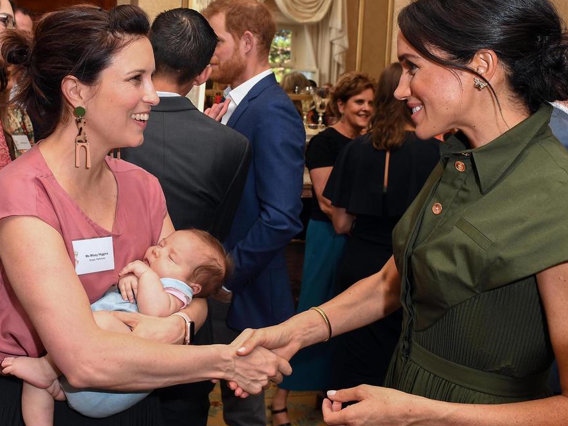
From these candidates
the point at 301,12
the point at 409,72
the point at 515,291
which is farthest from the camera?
the point at 301,12

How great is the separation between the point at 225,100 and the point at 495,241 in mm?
1920

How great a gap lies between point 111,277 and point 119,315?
5.0 inches

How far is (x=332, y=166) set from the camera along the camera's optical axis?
4156mm

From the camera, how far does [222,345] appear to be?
1.59 m

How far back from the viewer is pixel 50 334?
4.47 ft

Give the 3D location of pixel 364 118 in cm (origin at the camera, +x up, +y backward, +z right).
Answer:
(63, -434, 53)

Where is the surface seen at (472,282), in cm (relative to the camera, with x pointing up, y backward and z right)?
(-14, -133, 38)

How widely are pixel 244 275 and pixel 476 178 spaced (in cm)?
141

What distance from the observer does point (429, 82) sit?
1.46 m

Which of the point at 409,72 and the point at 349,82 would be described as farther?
the point at 349,82

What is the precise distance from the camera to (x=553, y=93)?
1.40 metres

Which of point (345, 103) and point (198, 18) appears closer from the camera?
point (198, 18)

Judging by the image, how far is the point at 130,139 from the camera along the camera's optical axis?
1.62 m

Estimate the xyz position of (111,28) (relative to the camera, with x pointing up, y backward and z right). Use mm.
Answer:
(436, -1565, -408)

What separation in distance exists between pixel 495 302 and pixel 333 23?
5315 mm

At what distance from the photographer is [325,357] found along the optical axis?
387 centimetres

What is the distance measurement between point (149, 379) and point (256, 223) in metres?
1.25

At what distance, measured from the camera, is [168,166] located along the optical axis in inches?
87.2

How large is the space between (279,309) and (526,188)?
1.66 metres

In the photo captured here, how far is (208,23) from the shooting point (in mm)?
2367

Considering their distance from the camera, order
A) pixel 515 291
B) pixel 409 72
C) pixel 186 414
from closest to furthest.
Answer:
pixel 515 291 < pixel 409 72 < pixel 186 414

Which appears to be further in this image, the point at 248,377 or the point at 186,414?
the point at 186,414
